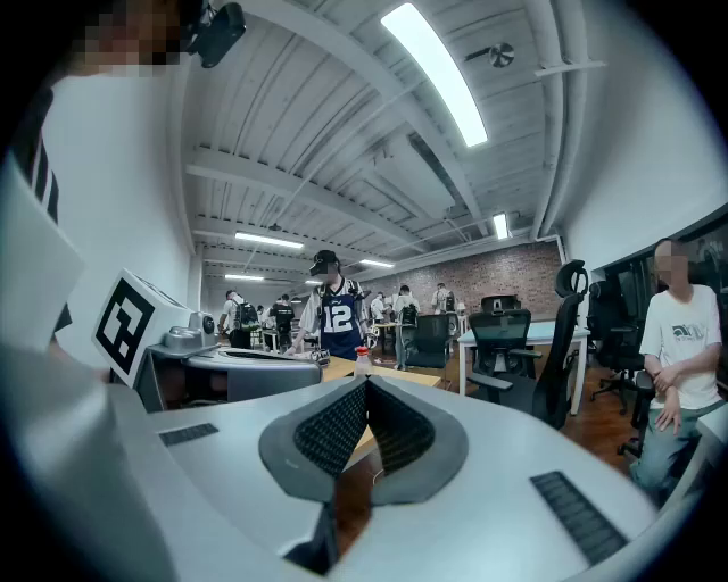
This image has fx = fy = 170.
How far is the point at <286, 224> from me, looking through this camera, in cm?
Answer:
301.8
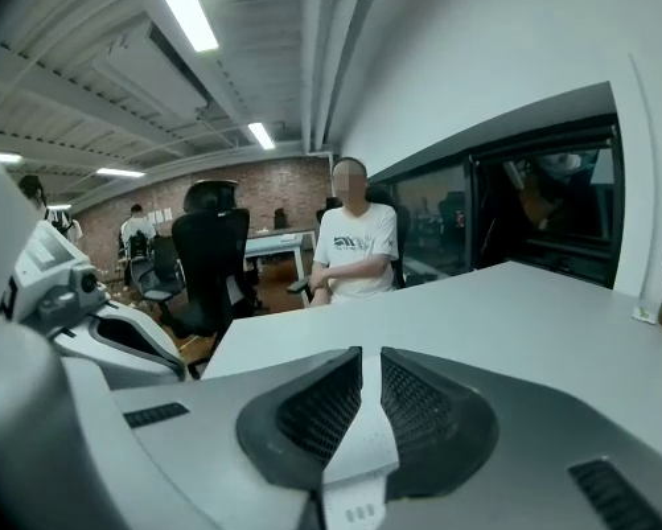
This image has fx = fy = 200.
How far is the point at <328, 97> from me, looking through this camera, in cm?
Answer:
194.8
